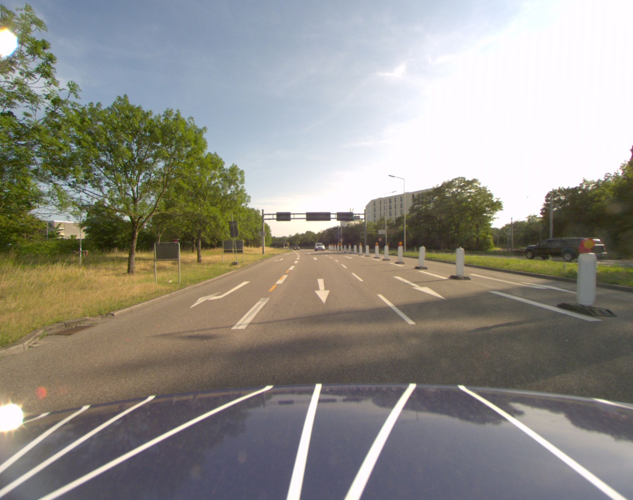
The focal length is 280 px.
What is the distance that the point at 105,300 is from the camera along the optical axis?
8.45 meters

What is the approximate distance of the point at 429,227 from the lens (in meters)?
54.5

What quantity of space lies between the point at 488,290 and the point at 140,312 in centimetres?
1037

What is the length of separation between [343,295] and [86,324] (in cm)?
654

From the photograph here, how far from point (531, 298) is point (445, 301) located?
2.35 m

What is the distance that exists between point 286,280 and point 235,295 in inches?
137

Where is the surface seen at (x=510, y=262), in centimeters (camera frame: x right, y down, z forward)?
(1136, 72, 1611)

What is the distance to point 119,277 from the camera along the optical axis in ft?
48.9

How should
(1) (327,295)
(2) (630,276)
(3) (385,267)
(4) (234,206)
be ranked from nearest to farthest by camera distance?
1. (1) (327,295)
2. (2) (630,276)
3. (3) (385,267)
4. (4) (234,206)

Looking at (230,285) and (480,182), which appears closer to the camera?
(230,285)

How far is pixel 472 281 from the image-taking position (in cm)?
1081

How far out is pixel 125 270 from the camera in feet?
58.0

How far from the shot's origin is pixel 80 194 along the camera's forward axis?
12549 millimetres

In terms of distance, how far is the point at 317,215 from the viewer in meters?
47.4

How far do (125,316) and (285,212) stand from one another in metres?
40.9

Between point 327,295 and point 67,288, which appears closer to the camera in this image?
point 327,295

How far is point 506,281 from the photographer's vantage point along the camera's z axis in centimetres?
1037

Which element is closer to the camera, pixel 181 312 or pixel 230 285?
pixel 181 312

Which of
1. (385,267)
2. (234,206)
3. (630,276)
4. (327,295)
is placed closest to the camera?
(327,295)

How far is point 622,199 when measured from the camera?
97.9 ft

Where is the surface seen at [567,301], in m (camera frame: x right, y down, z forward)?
(6.46, 1.32, 7.10)

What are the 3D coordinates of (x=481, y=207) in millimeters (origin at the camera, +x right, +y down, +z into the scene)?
(27056, -7021, 45148)

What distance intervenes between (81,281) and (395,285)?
1295cm
